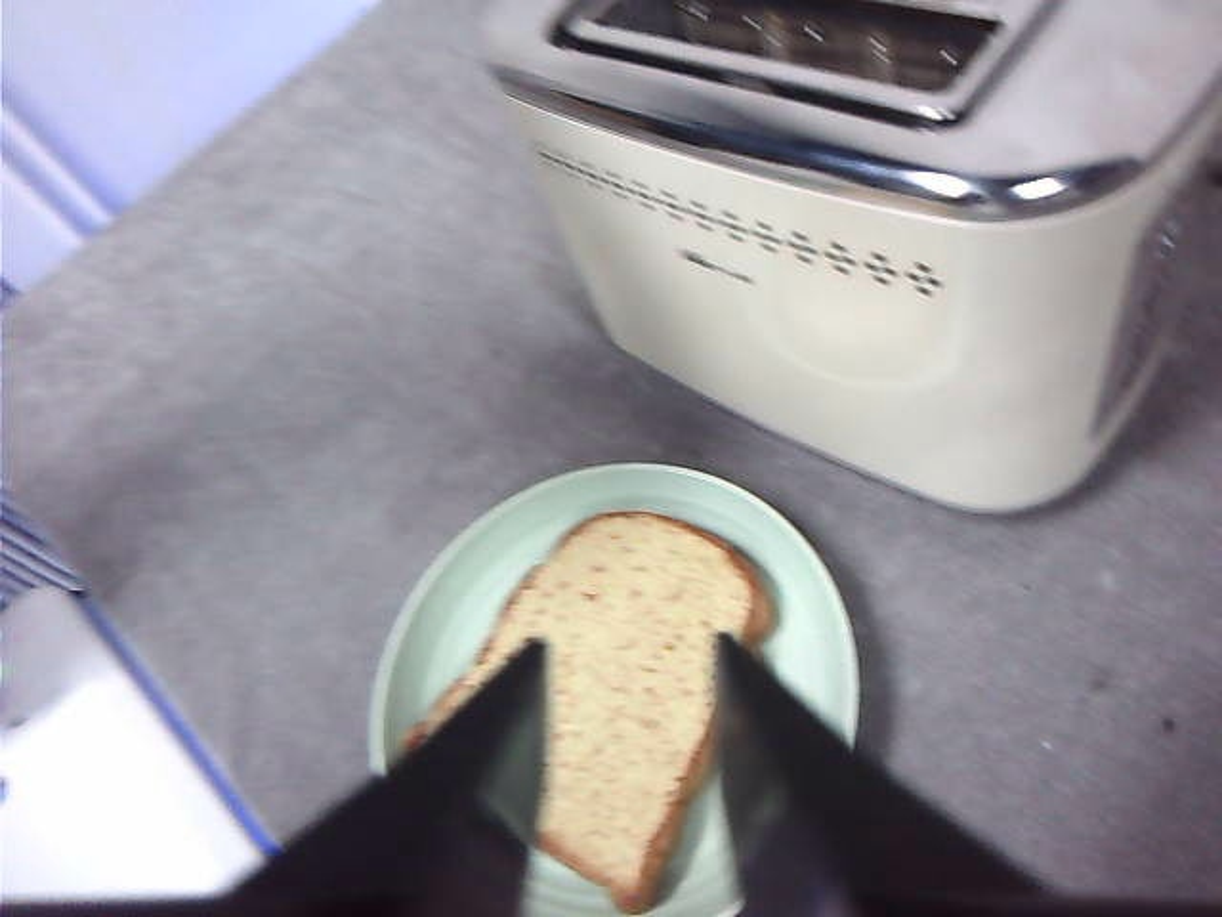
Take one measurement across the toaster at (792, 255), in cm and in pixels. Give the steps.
True span ≈ 23.4 cm
Endpoints: (571, 255), (1177, 255)
Span in the image = 1177 − 571 = 606 px
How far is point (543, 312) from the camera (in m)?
0.510
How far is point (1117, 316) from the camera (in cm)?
26.5
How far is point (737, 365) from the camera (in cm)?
37.1
